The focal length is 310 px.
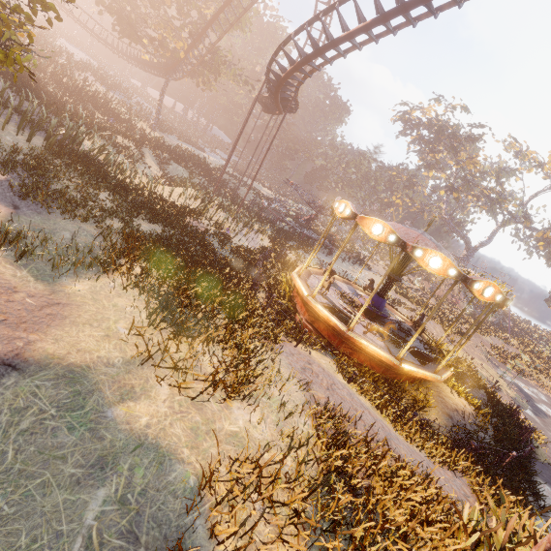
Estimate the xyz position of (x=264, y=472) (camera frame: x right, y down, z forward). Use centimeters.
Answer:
(-15, 286, 466)

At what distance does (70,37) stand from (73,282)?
67314 mm

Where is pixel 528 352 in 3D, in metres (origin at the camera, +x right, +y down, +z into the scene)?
(29.53, 8.86, 36.01)

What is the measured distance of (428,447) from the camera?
845cm

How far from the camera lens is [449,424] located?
34.3 feet

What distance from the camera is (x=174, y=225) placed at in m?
13.0

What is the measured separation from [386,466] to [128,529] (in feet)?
15.9

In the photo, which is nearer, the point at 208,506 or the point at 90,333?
the point at 208,506

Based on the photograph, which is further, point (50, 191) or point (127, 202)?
point (127, 202)

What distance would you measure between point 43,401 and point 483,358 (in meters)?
27.3

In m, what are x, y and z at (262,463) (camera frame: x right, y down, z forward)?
(-0.18, 2.81, 4.77)

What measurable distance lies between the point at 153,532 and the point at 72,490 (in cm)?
96

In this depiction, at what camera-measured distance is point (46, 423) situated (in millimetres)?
3805

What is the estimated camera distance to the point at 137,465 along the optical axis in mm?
3889

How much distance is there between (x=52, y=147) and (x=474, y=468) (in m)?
18.0

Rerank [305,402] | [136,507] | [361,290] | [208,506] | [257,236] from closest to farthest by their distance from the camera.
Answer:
[136,507] → [208,506] → [305,402] → [361,290] → [257,236]

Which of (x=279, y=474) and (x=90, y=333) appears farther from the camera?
(x=90, y=333)

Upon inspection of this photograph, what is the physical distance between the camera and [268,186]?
51919mm

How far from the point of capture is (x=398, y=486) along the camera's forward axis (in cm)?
579

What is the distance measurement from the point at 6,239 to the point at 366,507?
8.08 m

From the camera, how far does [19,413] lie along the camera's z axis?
3.75 m

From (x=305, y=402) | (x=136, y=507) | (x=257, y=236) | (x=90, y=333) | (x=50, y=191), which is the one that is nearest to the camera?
(x=136, y=507)

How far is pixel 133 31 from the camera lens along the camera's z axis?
3087 cm
